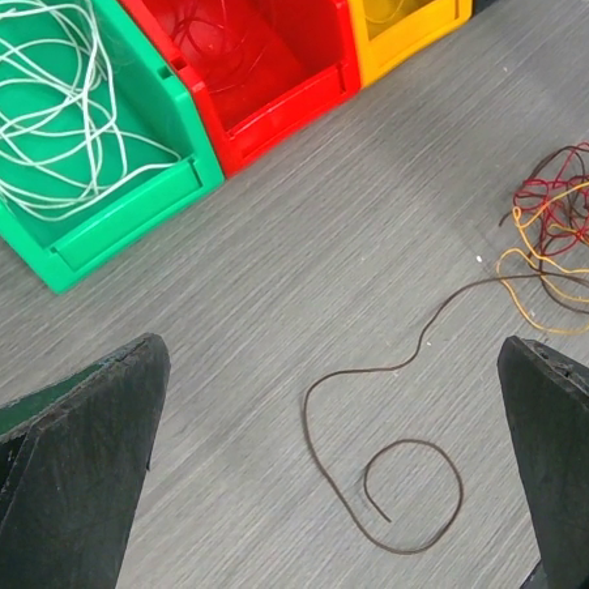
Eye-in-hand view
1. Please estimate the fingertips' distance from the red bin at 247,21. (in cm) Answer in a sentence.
The fingertips are 34.5 centimeters from the red bin at 247,21.
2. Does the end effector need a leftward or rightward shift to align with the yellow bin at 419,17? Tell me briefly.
Should be right.
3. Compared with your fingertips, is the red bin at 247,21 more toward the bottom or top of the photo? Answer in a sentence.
The red bin at 247,21 is nearer the top of the photo than the fingertips.
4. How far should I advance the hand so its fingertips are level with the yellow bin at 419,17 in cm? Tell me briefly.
The yellow bin at 419,17: 32.6 centimeters.
